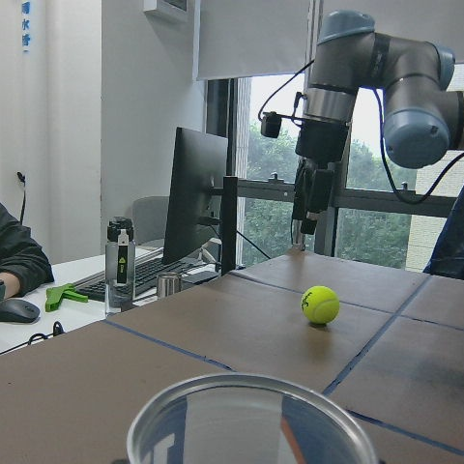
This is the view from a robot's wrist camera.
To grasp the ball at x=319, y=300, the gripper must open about 0.065 m.
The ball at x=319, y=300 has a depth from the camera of 0.786 m.
